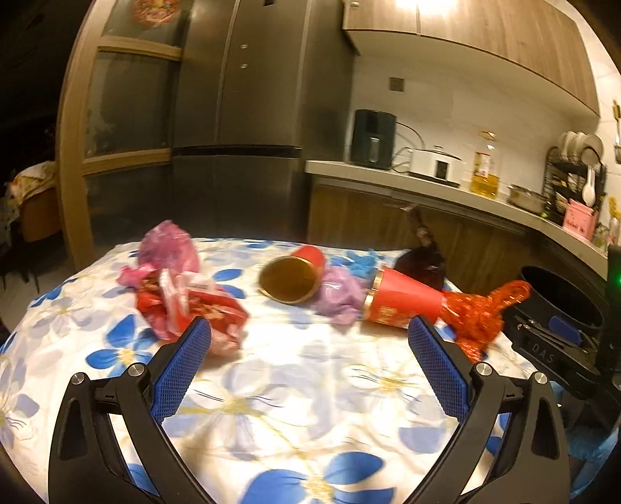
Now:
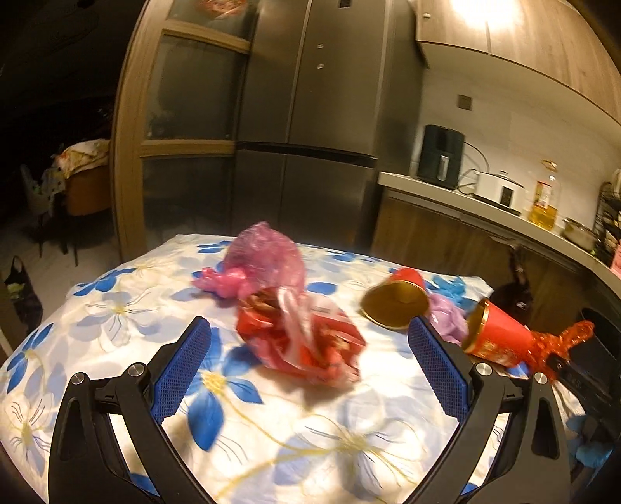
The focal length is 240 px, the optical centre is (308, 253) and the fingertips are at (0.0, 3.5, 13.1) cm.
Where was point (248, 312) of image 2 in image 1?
[142, 293]
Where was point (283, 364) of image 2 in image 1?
[172, 335]
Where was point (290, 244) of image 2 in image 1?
[185, 236]
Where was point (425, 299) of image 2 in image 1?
[314, 272]
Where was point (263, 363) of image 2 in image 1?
[159, 336]
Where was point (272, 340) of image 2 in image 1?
[165, 316]
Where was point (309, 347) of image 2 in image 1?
[186, 317]
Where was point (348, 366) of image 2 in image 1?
[222, 333]
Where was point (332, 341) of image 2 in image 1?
[204, 311]
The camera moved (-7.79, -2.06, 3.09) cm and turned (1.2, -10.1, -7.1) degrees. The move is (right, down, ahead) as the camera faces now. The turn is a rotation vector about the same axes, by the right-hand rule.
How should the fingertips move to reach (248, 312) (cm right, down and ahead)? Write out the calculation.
Match in image 1: (142, 293)
Lens distortion: too large to triangulate
Estimated depth ≈ 17.7 cm
Right of the camera ≈ -4.6 cm
Down from the camera ≈ 4.5 cm
From the fingertips = (right, down, depth) − fingertips = (-4.6, 4.5, 17.7) − (0.0, 3.5, 13.1) = (-4.6, 1.0, 4.6) cm
Between the fingers? no
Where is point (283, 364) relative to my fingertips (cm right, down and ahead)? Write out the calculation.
Match in image 1: (172, 335)
Lens distortion: too large to triangulate
Estimated depth ≈ 16.8 cm
Right of the camera ≈ -1.9 cm
Down from the camera ≈ 8.4 cm
From the fingertips = (right, down, depth) − fingertips = (-1.9, 8.4, 16.8) − (0.0, 3.5, 13.1) = (-1.9, 4.9, 3.7) cm
Between the fingers? no
